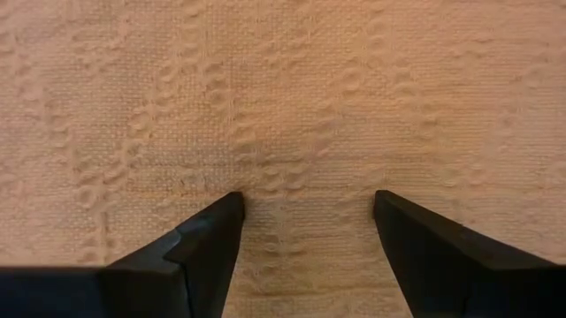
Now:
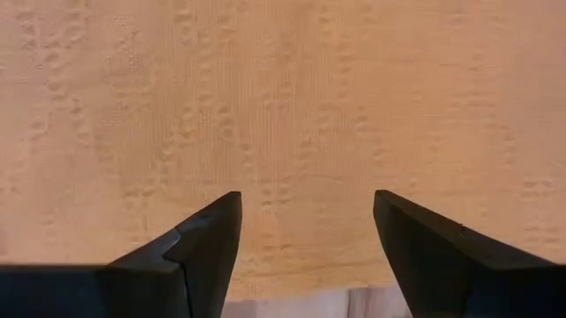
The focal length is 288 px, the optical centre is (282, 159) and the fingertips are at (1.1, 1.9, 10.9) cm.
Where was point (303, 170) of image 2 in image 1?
[321, 148]
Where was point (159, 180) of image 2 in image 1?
[125, 163]
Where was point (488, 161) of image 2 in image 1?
out of view
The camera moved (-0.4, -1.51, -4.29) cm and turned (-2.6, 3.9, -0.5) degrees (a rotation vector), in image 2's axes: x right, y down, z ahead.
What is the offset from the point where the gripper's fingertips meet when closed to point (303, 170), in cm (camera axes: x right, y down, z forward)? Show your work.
Match in image 1: (321, 148)
Lens distortion: small
Corrected for the turn = (321, 148) rotated by (2.6, -3.9, 0.5) degrees = (301, 135)
Shift in y = 135 - 170 = -35 px
Pixels from centre = 135 - 159 = -24 px
Depth = (focal length · move down - pixels from centre · move ahead) / shift = (288 · (-1.51) - (-24) · (-4.29)) / (-35) = (-434.88 - 102.96) / (-35) = -537.84 / (-35) = 15.4 cm
Right of the camera = (x - centre x) · depth / focal length = (303 - 282) · 15.4 / 288 = 1.1 cm
Down from the camera = (y - centre y) · depth / focal length = (170 - 159) · 15.4 / 288 = 0.6 cm
From the fingertips = (right, down, depth) - fingertips = (1.1, 0.6, 15.4) - (1.1, 1.9, 10.9) = (0.0, -1.3, 4.5) cm
Between the fingers? no
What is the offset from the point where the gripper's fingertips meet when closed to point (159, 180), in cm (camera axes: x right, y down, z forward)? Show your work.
Match in image 1: (125, 163)
Lens distortion: small
Corrected for the turn = (125, 163) rotated by (2.6, -3.9, 0.5) degrees = (98, 148)
Shift in x = 98 - 159 = -61 px
Pixels from centre = 98 - 282 = -184 px
Depth = (focal length · move right - pixels from centre · move ahead) / shift = (288 · (-0.4) - (-184) · (-4.29)) / (-61) = (-115.2 - 789.36) / (-61) = -904.56 / (-61) = 14.8 cm
Right of the camera = (x - centre x) · depth / focal length = (159 - 282) · 14.8 / 288 = -6.3 cm
Down from the camera = (y - centre y) · depth / focal length = (180 - 159) · 14.8 / 288 = 1.1 cm
From the fingertips = (right, down, depth) - fingertips = (-6.3, 1.1, 14.8) - (1.1, 1.9, 10.9) = (-7.4, -0.8, 3.9) cm
Between the fingers? no
